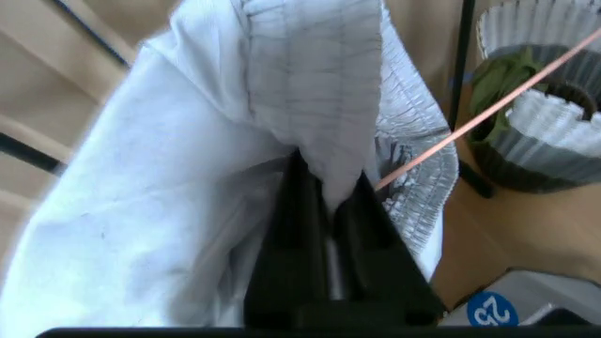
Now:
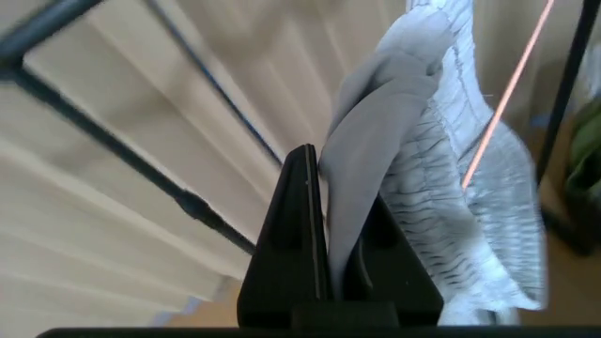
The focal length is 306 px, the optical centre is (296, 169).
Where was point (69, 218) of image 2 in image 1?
out of view
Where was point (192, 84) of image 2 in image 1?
[93, 62]
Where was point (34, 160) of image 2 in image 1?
out of view
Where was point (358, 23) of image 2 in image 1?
out of view
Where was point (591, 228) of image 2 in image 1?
[492, 172]
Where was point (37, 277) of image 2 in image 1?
out of view
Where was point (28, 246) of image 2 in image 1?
out of view
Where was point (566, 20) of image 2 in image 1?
out of view
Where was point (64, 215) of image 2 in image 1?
out of view
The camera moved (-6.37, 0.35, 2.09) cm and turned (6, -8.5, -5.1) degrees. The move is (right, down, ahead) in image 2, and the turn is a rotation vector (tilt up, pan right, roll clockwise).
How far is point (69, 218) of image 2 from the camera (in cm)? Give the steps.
In image 1: out of view, so can't triangulate
Depth ≈ 81.9 cm
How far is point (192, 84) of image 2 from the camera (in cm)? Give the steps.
In image 1: (93, 62)
Lens distortion: small
Corrected for the turn = (93, 62) rotated by (-6, 8.5, 5.1) degrees = (165, 90)
Disparity in x = 165 − 192 = -27 px
Pixels from centre = 165 − 296 = -131 px
Depth = (focal length × move right − pixels from centre × move ahead) / disparity = (306 × (-6.37) − (-131) × 2.09) / (-27) = (-1949.22 − (-273.79)) / (-27) = -1675.43 / (-27) = 62.1 cm
